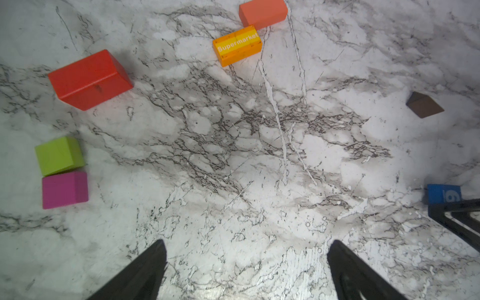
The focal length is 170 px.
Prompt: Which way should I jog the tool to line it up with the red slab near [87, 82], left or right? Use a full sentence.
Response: With respect to the fingers, the red slab near [87, 82] is located on the left.

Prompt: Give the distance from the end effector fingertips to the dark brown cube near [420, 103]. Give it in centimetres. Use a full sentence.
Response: The dark brown cube near [420, 103] sits 29.3 centimetres from the gripper's fingertips.

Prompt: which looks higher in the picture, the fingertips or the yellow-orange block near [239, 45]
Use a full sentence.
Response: The yellow-orange block near [239, 45] is higher in the picture.

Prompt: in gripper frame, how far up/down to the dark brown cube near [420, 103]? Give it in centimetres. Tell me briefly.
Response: Move 4.4 centimetres up.

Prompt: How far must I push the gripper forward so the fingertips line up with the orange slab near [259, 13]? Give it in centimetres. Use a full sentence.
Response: Only counting the approach direction, the orange slab near [259, 13] is forward of the fingertip plane by 21.4 centimetres.

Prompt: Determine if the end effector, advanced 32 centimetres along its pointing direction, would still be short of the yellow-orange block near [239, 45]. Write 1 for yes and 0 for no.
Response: 0

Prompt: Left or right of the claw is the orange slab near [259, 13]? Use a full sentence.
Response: Aligning the TCP with the orange slab near [259, 13] requires a shift to the right.

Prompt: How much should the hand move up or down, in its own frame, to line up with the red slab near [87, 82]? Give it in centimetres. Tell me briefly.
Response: Move the gripper 7.2 centimetres up.

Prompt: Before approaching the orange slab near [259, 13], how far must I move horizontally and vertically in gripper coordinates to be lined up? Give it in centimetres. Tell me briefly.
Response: The gripper should go 1.9 centimetres right and 14.4 centimetres up.

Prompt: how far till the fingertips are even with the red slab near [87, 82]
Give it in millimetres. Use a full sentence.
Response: The approach depth from the fingertips to the red slab near [87, 82] is about 124 millimetres.

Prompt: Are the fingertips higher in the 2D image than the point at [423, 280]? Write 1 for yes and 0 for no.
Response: 1.

